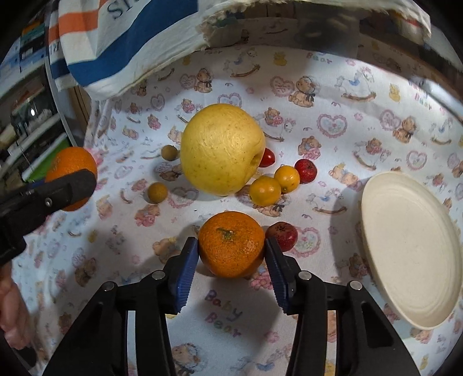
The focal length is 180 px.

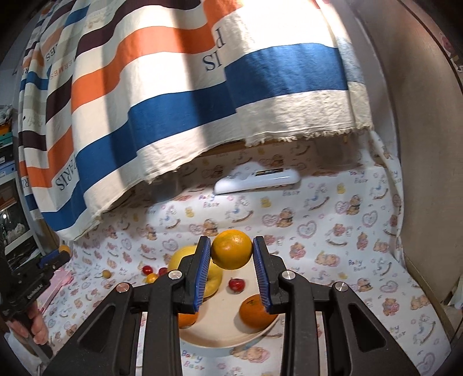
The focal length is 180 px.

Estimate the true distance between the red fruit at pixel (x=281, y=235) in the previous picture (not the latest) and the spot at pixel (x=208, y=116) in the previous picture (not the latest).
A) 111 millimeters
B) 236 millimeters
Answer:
A
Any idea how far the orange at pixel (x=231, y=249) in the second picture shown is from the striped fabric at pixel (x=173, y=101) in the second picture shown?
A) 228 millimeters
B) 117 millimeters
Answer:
A
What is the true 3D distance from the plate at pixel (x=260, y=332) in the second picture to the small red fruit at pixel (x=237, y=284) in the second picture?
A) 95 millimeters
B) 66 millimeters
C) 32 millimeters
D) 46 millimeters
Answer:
A
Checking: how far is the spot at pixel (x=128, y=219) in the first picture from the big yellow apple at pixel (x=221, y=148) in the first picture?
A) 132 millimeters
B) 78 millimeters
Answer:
A
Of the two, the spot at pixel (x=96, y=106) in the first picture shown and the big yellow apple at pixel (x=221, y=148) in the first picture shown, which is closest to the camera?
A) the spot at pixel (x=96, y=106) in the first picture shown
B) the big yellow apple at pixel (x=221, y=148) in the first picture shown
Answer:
B
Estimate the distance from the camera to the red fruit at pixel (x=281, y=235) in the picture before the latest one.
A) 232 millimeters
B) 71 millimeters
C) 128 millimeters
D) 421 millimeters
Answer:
C
